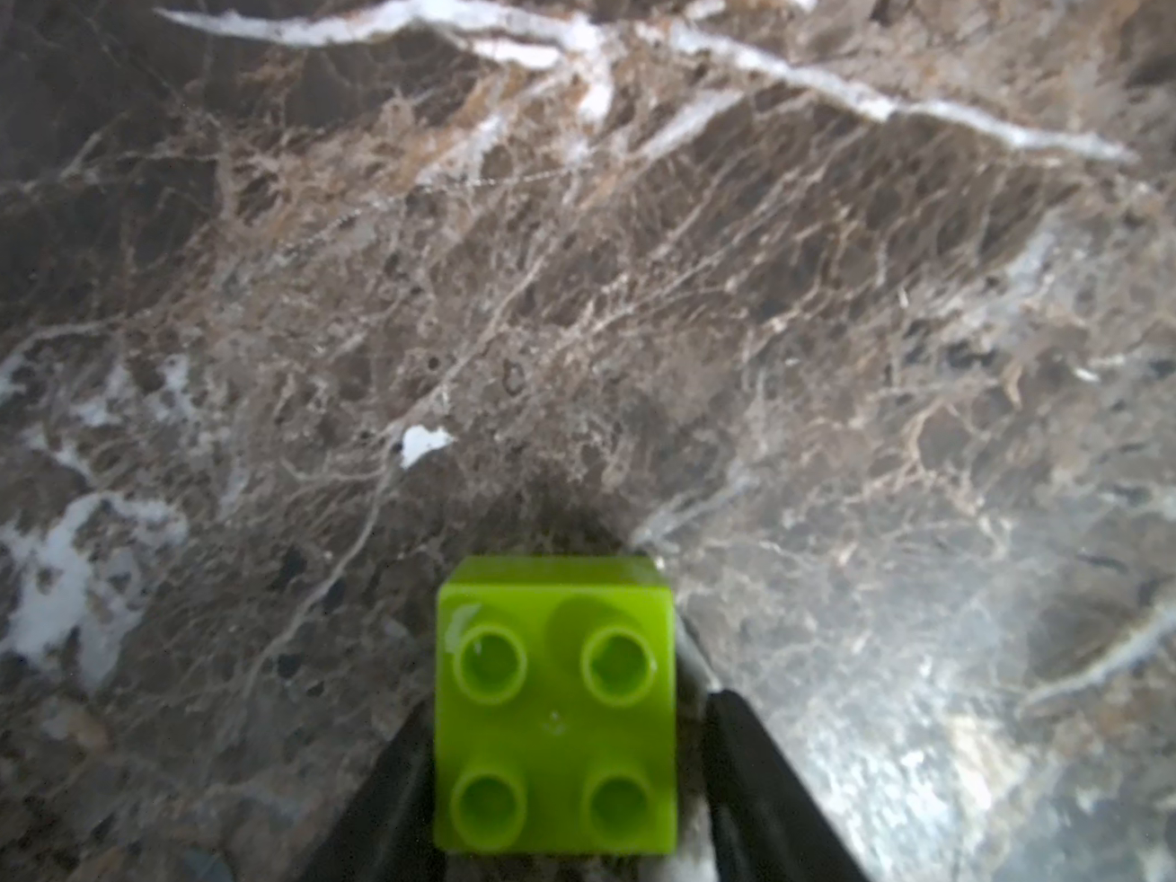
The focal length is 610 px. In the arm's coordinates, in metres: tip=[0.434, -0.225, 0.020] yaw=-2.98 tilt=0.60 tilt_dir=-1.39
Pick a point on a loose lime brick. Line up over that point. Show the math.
Loose lime brick: pixel (554, 749)
Spot straight below the gripper: (570, 718)
Error right in the image ~ -0.001 m
Error up in the image ~ 0.003 m
Image right, in the arm's axes = (cos(yaw), sin(yaw)) = (cos(-2.98), sin(-2.98)) = (-0.987, -0.161)
Image up, in the arm's axes = (-sin(yaw), cos(yaw)) = (0.161, -0.987)
Move = error right * image right + error up * image up = -0.001 * (-0.987, -0.161) + 0.003 * (0.161, -0.987) = (0.001, -0.003) m
New position = tip + move = (0.434, -0.225) + (0.001, -0.003) = (0.435, -0.228) m
Distance to move = sqrt(0.001**2 + (-0.003)**2) = 0.003 m
Lined up before moving (within 0.02 m)? 0.003 < 0.02, so yes
